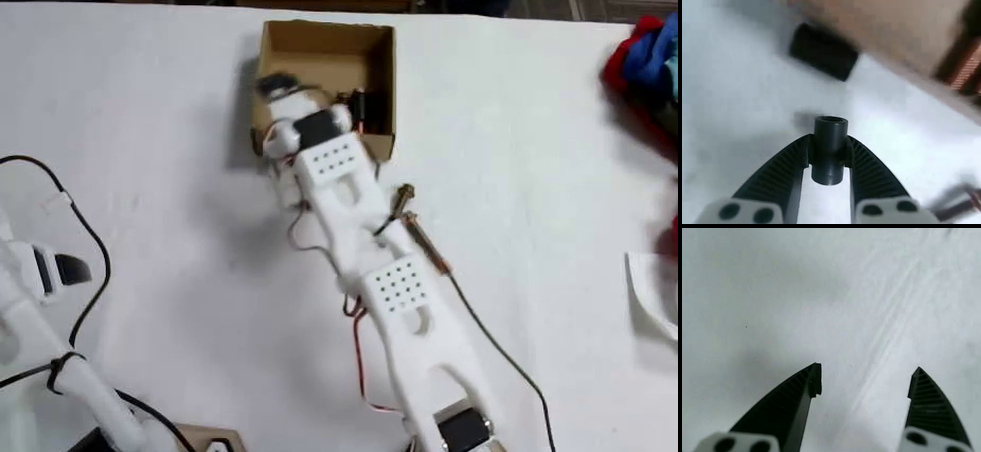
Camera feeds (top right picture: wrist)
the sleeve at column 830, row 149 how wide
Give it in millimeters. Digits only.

18

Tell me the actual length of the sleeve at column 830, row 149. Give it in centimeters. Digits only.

4

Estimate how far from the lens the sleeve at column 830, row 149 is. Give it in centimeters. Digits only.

12

